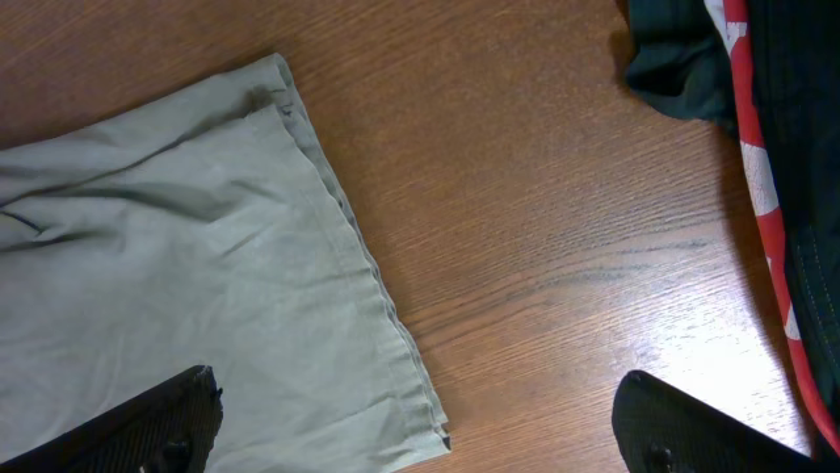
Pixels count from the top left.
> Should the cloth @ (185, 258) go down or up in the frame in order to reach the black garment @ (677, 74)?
Up.
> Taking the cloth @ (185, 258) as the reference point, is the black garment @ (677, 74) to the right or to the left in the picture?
Right.
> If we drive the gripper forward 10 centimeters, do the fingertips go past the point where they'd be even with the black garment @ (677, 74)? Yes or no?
No.
